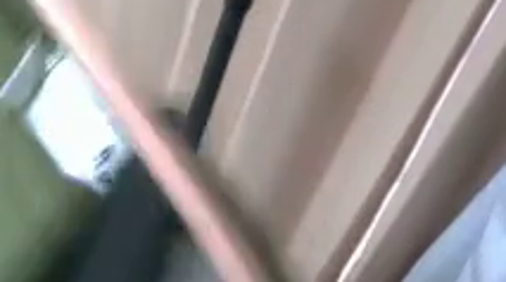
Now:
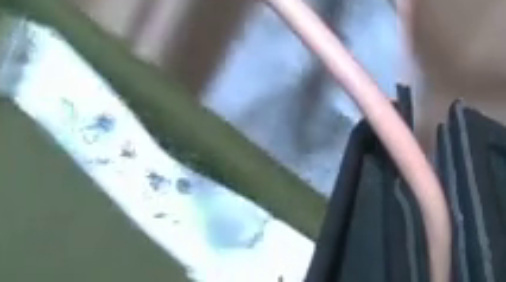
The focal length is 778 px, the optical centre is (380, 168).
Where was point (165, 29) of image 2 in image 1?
[483, 65]
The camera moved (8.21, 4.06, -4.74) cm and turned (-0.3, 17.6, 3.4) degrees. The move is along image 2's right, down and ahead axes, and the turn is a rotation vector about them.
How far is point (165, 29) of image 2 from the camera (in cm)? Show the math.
In image 1: (483, 65)
Lens distortion: small
With the camera's turn undone = (483, 65) rotated by (0.3, -17.6, -3.4) degrees = (236, 61)
Shift in x = 236 − 165 = 71 px
Pixels from centre = 236 − 380 = -144 px
Depth = (focal length × move right − pixels from centre × move ahead) / shift = (778 × 8.21 − (-144) × (-4.74)) / 71 = (6387.38 − 682.56) / 71 = 5704.82 / 71 = 80.3 cm
